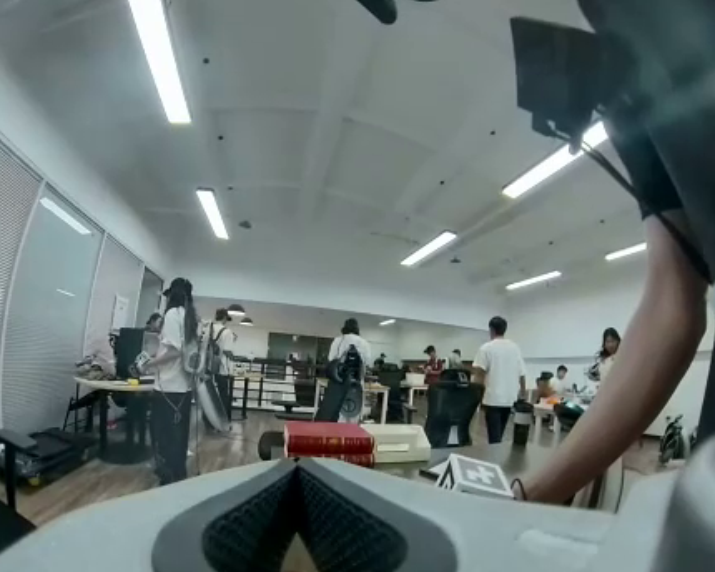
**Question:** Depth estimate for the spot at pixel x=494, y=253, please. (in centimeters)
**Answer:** From the lens, the spot at pixel x=494, y=253 is about 529.6 cm away.

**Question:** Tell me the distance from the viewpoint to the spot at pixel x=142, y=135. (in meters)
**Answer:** The spot at pixel x=142, y=135 has a depth from the camera of 2.283 m.

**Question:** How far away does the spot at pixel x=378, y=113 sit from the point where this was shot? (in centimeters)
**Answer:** In this image, the depth of the spot at pixel x=378, y=113 is roughly 279.0 cm.

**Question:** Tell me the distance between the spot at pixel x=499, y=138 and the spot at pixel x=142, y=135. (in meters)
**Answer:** The 3D distance between the spot at pixel x=499, y=138 and the spot at pixel x=142, y=135 comes to 4.323 m.

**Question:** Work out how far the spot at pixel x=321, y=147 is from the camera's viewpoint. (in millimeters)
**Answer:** In camera coordinates, the spot at pixel x=321, y=147 has a depth of 3250 mm.

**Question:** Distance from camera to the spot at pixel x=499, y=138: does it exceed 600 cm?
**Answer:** no

